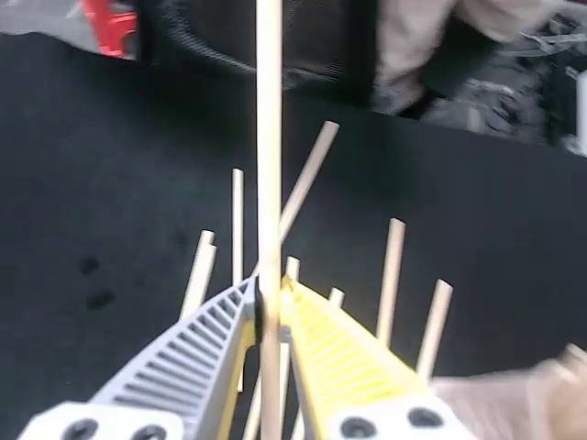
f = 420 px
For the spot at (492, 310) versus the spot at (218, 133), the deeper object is the spot at (218, 133).
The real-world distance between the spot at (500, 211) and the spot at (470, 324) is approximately 11 centimetres.
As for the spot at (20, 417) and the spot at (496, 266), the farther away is the spot at (496, 266).
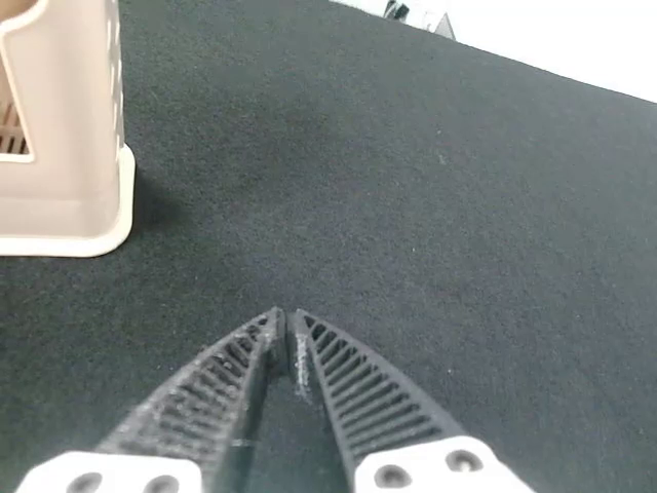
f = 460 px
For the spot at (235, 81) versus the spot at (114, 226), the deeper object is the spot at (235, 81).
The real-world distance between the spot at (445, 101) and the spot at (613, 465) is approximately 24 centimetres.
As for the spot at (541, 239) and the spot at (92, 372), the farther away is the spot at (541, 239).
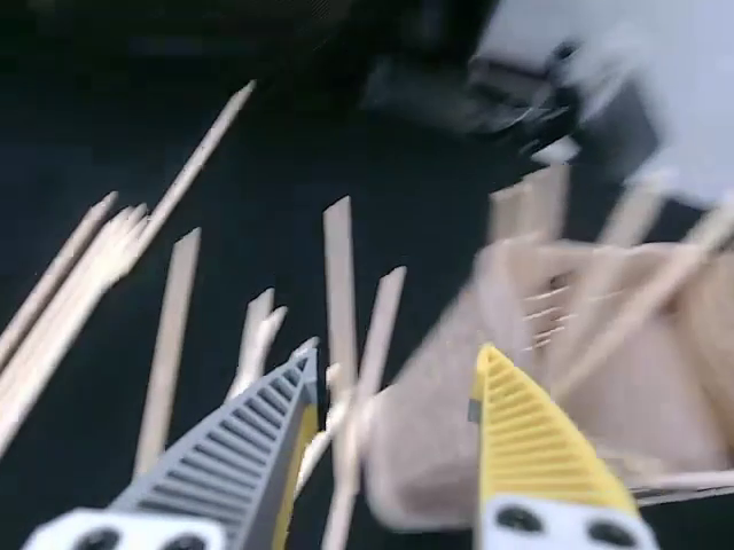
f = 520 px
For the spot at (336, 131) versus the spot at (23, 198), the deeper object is the spot at (336, 131).
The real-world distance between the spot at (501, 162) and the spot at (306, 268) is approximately 20 centimetres.
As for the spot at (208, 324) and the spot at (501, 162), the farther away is the spot at (501, 162).
